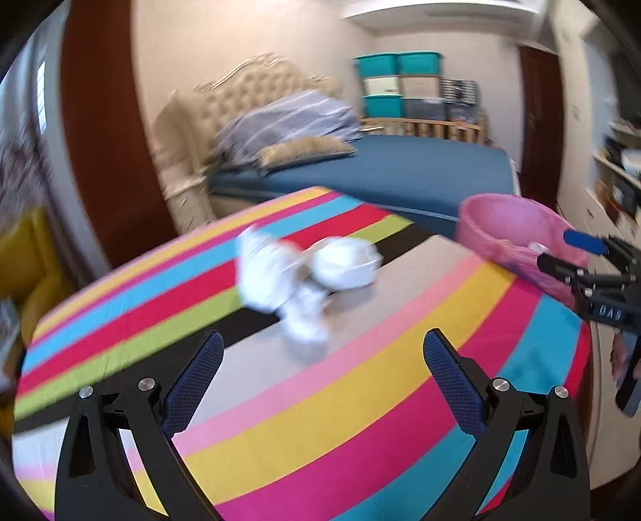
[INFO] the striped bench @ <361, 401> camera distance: 6.2 inches
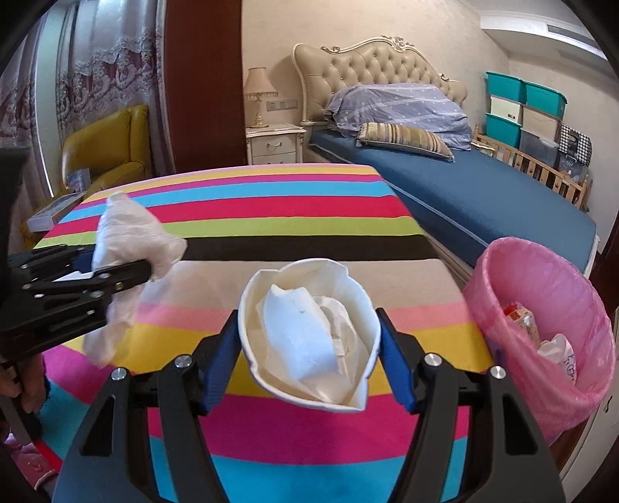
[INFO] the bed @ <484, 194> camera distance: 29.3 inches
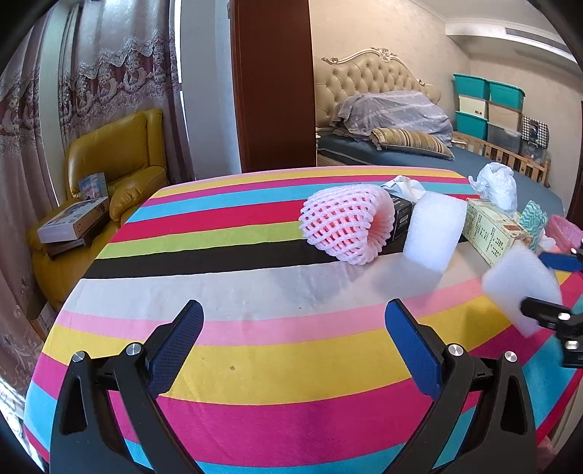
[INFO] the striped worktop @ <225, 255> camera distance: 9.6 inches
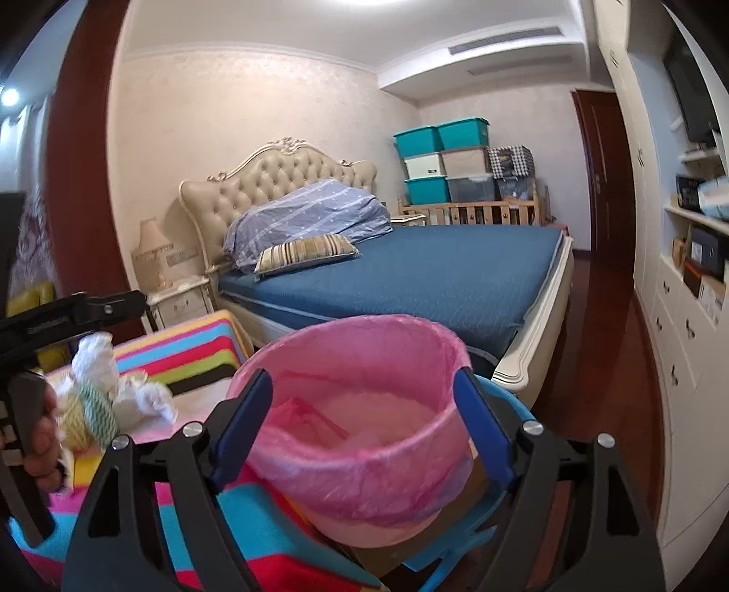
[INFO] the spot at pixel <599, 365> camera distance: 42.4 inches
